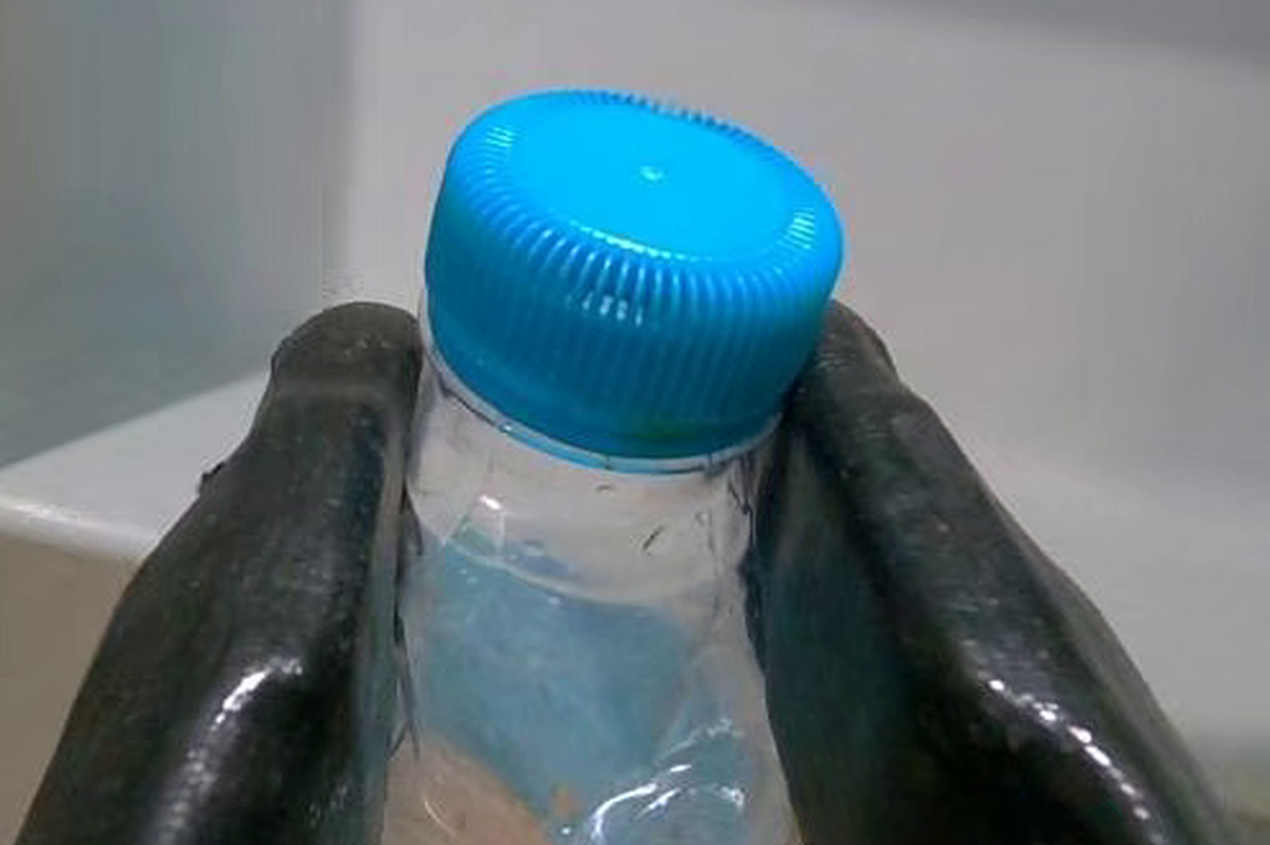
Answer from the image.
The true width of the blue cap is 1.2 in.
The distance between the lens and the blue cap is 2.7 in.
